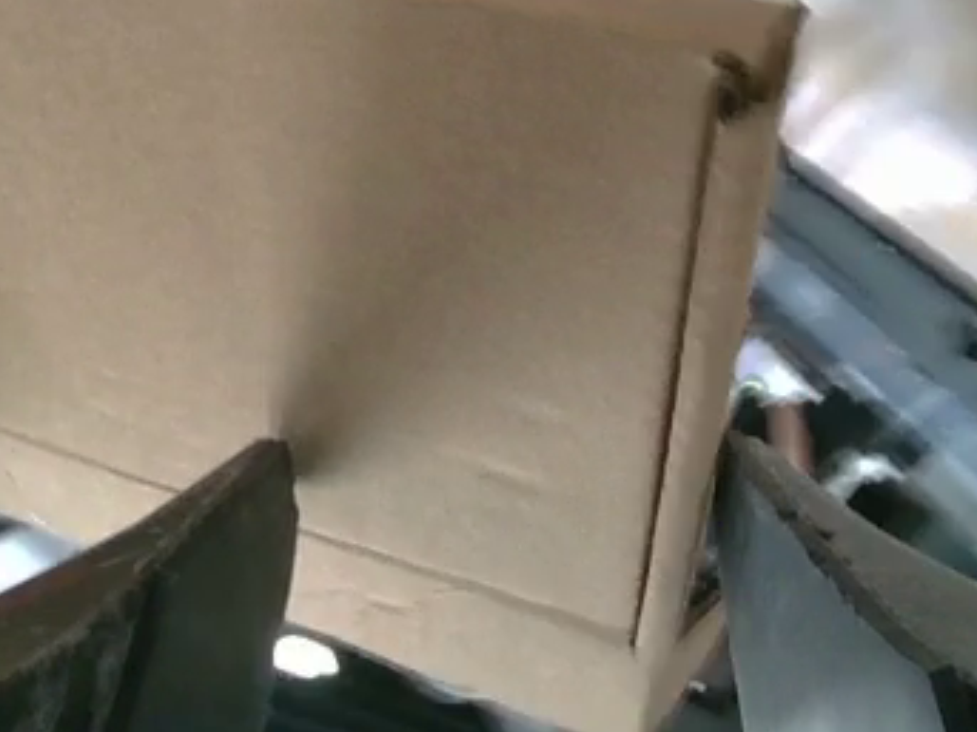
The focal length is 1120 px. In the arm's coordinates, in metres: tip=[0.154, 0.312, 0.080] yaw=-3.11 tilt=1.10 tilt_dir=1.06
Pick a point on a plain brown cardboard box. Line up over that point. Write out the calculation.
Plain brown cardboard box: at (158, 180)
Where the gripper would land: (507, 454)
Offset right in the image: about -0.055 m
Offset up in the image: about 0.013 m
Image right, in the arm's axes = (cos(yaw), sin(yaw)) = (cos(-3.11), sin(-3.11)) = (-1.000, -0.032)
Image up, in the arm's axes = (-sin(yaw), cos(yaw)) = (0.032, -1.000)
Move = offset right * image right + offset up * image up = -0.055 * (-1.000, -0.032) + 0.013 * (0.032, -1.000) = (0.055, -0.011) m
Target = tip + move = (0.154, 0.312) + (0.055, -0.011) = (0.209, 0.301) m
Length of the move = sqrt(0.055^2 + (-0.011)^2) = 0.056 m
Lined up to begin with (within 0.02 m)? 0.056 >= 0.02, so no
